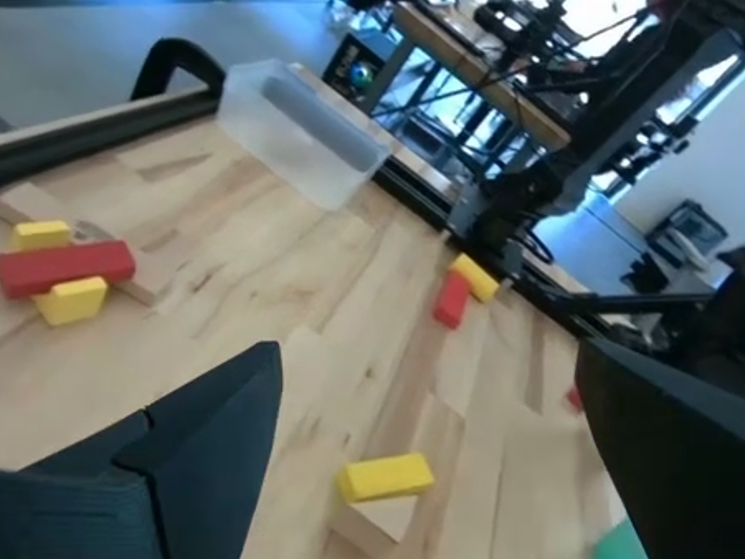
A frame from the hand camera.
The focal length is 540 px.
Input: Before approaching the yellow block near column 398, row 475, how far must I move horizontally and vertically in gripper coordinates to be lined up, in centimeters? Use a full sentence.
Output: To center the yellow block near column 398, row 475 on the tool axis, the gripper moves 0.2 cm to the right and 21.2 cm down.
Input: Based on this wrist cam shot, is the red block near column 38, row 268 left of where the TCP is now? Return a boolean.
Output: True
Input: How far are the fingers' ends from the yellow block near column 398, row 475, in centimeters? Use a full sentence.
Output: The Euclidean distance from the gripper fingertips to the yellow block near column 398, row 475 is 30.1 cm.
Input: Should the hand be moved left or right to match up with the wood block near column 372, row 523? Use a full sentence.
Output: Compared with the jaws, the wood block near column 372, row 523 is off to the left.
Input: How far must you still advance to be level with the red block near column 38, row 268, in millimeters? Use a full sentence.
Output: To be level with the red block near column 38, row 268, the gripper must still advance 205 mm.
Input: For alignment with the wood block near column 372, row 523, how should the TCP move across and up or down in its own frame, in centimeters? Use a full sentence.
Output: In the gripper's frame, pointing the fingers straight at the wood block near column 372, row 523 calls for a shift of 1.6 cm to the left and 20.2 cm down.
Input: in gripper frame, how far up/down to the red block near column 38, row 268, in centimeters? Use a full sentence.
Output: The up/down offset of the red block near column 38, row 268 from the tool axis, in the tool frame, is 5.3 cm down.
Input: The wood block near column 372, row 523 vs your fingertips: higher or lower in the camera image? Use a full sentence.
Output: The wood block near column 372, row 523 is lower in the camera image.
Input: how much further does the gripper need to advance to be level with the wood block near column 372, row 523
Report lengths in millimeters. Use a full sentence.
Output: The fingertips would come level with the wood block near column 372, row 523 after a forward move of 160 mm.
